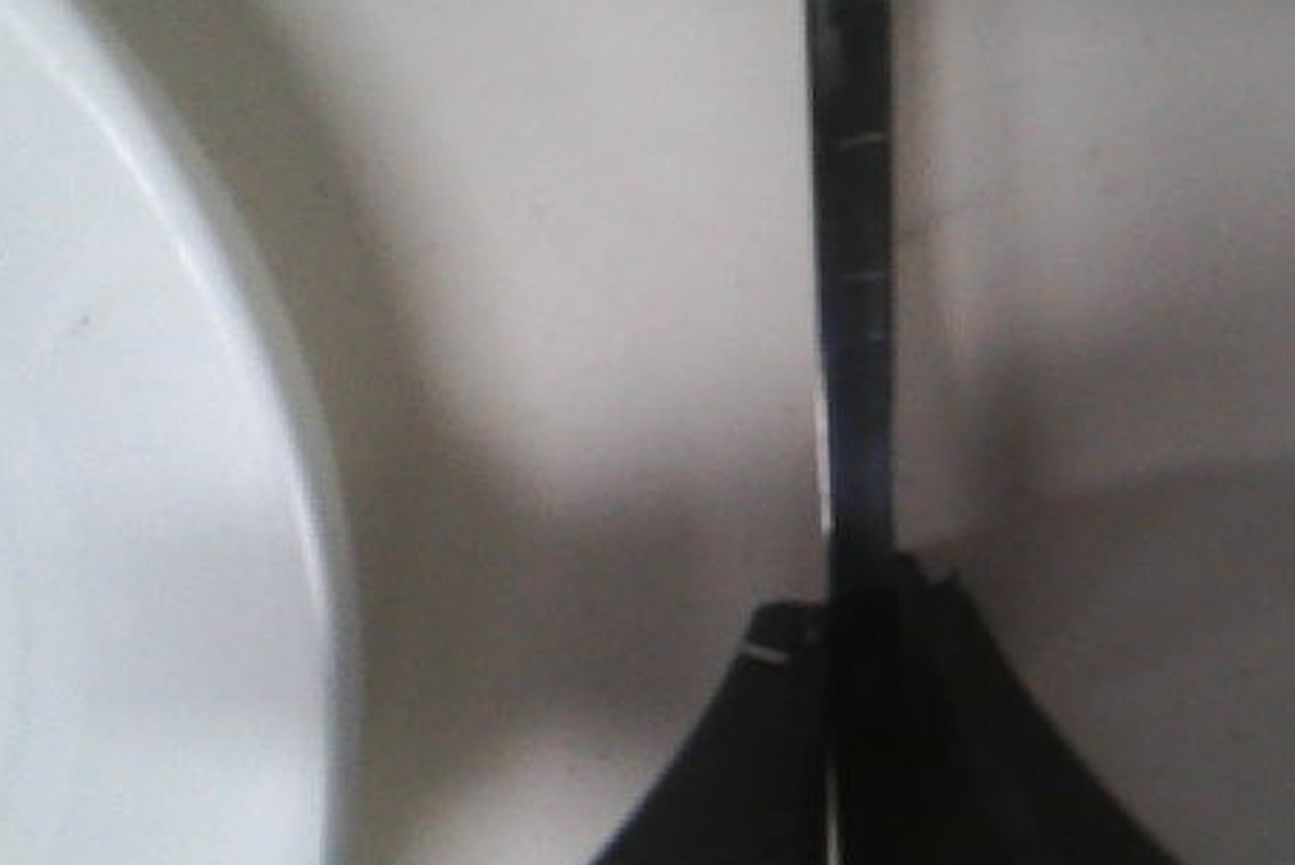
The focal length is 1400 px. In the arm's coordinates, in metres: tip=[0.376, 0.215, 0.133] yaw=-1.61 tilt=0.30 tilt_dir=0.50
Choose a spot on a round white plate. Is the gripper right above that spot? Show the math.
Round white plate: at (141, 526)
Where the gripper would land: (880, 709)
Gap right in the picture ≈ -0.066 m
Gap up in the picture ≈ 0.015 m
Picture right, in the arm's axes = (cos(yaw), sin(yaw)) = (cos(-1.61), sin(-1.61)) = (-0.039, -0.999)
Picture up, in the arm's axes = (-sin(yaw), cos(yaw)) = (0.999, -0.039)
Move = gap right · picture right + gap up · picture up = -0.066 · (-0.039, -0.999) + 0.015 · (0.999, -0.039) = (0.018, 0.065) m
Goal = tip + move = (0.376, 0.215) + (0.018, 0.065) = (0.394, 0.280) m
Distance to move = √(0.018² + 0.065²) = 0.067 m
Lined up (within 0.02 m)? 0.067 ≥ 0.02, so no
